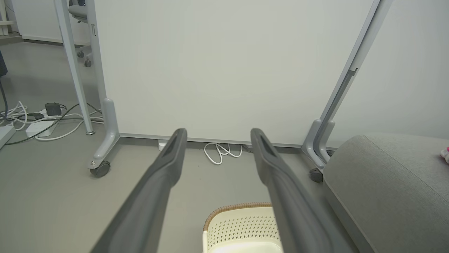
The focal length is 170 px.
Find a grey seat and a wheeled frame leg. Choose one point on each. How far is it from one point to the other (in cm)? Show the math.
Grey seat: pixel (387, 169), depth: about 45.3 cm
Wheeled frame leg: pixel (99, 165), depth: about 63.4 cm
Offset in the image plane: about 92.1 cm
Depth offset = 63.4 - 45.3 = 18.1 cm
Total distance = sqrt(offset in the image plane^2 + depth offset^2) = sqrt(92.1^2 + 18.1^2) = 93.9 cm
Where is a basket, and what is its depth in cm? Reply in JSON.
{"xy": [240, 230], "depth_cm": 50.8}
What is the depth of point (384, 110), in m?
0.864
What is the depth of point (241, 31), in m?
0.618
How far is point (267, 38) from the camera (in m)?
0.638
